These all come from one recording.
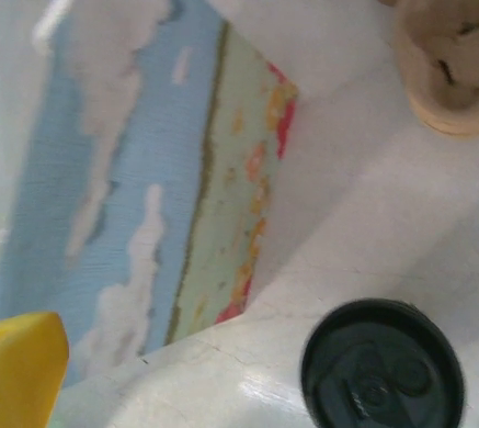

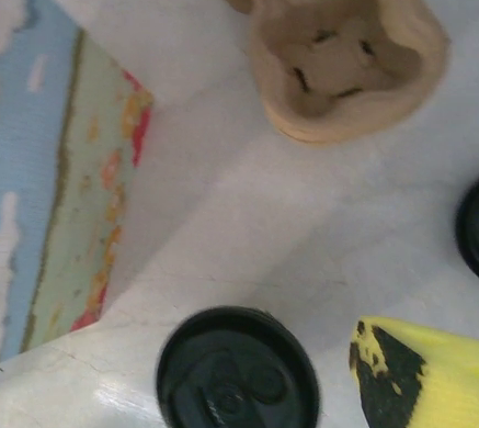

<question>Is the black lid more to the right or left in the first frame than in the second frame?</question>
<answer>right</answer>
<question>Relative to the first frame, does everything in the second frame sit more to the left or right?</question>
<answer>left</answer>
